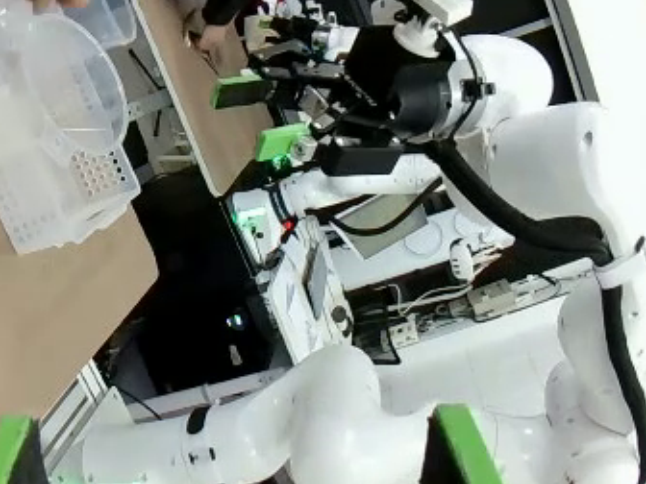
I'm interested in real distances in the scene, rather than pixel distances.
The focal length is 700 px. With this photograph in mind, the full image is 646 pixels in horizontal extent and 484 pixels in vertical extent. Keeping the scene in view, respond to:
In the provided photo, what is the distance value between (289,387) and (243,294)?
1993 mm

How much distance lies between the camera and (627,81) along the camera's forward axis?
4.389 meters

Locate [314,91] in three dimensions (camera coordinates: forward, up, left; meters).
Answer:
(0.510, 0.112, 0.005)

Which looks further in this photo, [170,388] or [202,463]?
[170,388]

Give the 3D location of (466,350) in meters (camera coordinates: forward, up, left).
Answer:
(4.810, -0.759, -1.018)

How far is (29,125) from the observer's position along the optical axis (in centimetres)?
45.0

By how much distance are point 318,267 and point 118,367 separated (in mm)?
841

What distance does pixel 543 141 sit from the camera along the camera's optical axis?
55.7cm

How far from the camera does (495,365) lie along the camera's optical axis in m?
4.483

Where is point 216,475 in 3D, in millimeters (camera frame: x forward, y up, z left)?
(834, -294, 129)

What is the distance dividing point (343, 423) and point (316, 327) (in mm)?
1552

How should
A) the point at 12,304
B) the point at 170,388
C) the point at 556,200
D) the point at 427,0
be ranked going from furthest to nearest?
the point at 170,388 → the point at 12,304 → the point at 556,200 → the point at 427,0

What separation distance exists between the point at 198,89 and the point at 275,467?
4.517ft

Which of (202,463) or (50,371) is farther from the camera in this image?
(202,463)

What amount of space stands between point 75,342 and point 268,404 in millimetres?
248

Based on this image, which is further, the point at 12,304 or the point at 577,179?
the point at 12,304

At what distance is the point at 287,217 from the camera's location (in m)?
2.009

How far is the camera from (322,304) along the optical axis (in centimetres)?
248.5

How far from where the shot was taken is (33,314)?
654 millimetres

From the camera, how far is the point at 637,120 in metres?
4.463

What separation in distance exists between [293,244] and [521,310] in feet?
10.019

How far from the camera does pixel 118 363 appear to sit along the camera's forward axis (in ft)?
8.182

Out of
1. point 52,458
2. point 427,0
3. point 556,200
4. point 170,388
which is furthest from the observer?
point 170,388
